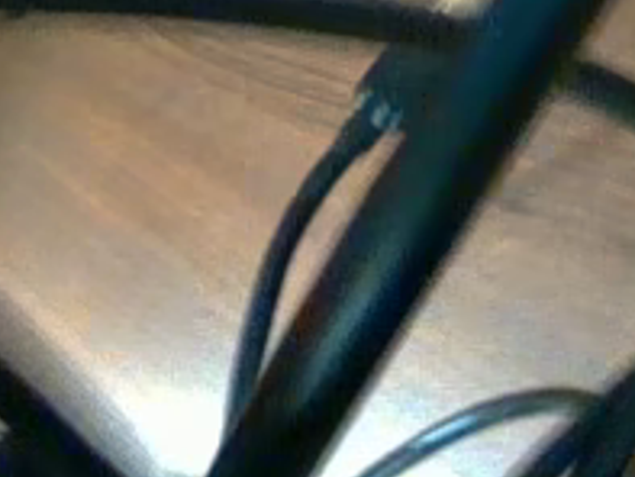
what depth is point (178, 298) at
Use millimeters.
Around 551 millimeters.
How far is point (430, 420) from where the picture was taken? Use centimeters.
Around 41.2 centimeters.
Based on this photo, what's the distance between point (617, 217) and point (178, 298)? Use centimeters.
Around 25.7 centimeters.
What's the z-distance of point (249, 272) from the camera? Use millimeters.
Around 511 millimeters.
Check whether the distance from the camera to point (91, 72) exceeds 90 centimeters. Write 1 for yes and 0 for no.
0
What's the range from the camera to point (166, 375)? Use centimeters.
Around 54.3 centimeters.
